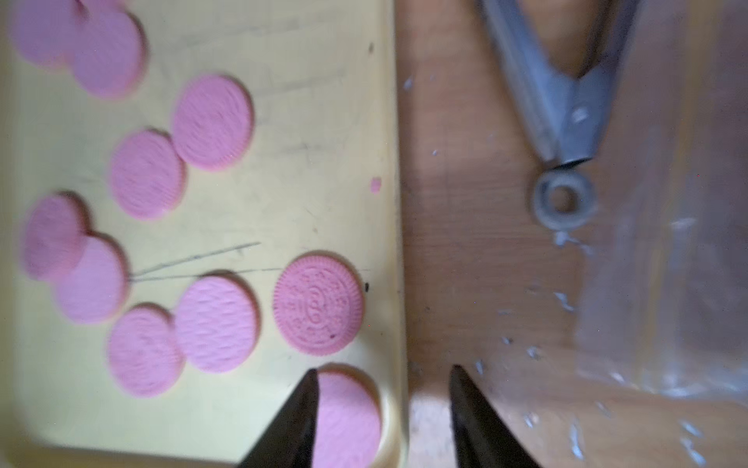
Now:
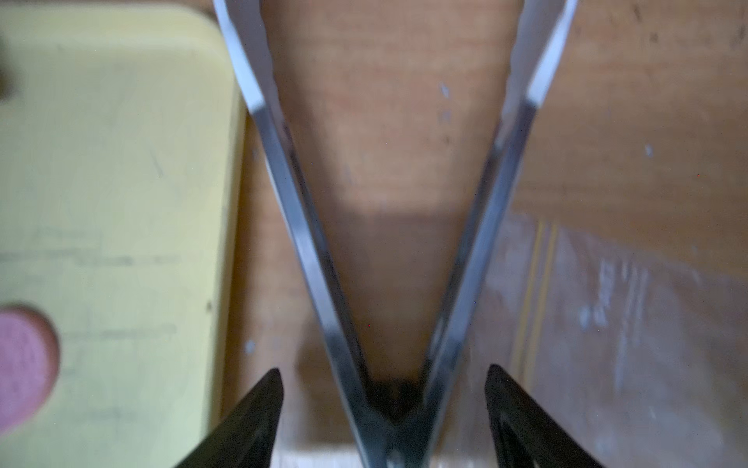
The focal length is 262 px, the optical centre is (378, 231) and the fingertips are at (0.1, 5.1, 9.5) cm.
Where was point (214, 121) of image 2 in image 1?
out of view
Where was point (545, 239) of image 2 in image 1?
out of view
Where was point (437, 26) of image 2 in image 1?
out of view
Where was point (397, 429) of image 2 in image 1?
[580, 81]
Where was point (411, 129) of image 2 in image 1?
out of view
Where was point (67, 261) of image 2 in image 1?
[245, 34]
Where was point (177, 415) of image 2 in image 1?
[355, 141]
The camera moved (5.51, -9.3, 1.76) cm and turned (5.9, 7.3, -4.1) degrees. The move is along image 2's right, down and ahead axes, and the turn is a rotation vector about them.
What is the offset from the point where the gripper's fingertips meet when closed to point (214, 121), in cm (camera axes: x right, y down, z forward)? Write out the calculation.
In image 1: out of view, so can't triangulate
Estimated depth ≈ 11.6 cm
Right of the camera ≈ -7.3 cm
Down from the camera ≈ -4.5 cm
From the fingertips = (right, down, depth) − fingertips = (-7.3, -4.5, 11.6) − (0.1, 5.1, 9.5) = (-7.4, -9.6, 2.1) cm
Would closing now pinch that exact spot? no
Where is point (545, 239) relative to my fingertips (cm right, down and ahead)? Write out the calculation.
In image 1: out of view, so can't triangulate
Estimated depth ≈ 10.9 cm
Right of the camera = (x − centre x) × depth ÷ focal length = (545 − 378) × 10.9 ÷ 262 = 6.9 cm
Down from the camera = (y − centre y) × depth ÷ focal length = (239 − 231) × 10.9 ÷ 262 = 0.3 cm
From the fingertips = (right, down, depth) − fingertips = (6.9, 0.3, 10.9) − (0.1, 5.1, 9.5) = (6.8, -4.8, 1.4) cm
Would closing now pinch that exact spot? no
